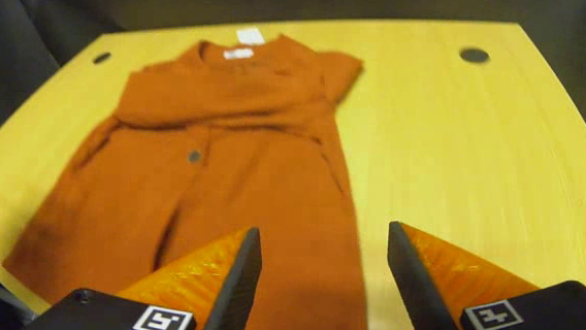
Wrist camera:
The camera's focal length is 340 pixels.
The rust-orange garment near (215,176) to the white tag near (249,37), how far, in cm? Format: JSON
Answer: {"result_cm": 41.4}
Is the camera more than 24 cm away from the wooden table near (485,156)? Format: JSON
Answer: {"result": true}
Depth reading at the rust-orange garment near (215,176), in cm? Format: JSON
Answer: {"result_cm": 40.8}
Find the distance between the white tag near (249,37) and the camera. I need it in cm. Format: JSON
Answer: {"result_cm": 66.3}
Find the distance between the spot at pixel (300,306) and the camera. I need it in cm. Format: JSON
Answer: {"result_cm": 28.7}
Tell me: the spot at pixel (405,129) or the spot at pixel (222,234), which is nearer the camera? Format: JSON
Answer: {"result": "spot at pixel (222,234)"}
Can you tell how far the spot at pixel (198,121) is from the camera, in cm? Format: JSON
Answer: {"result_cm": 47.6}
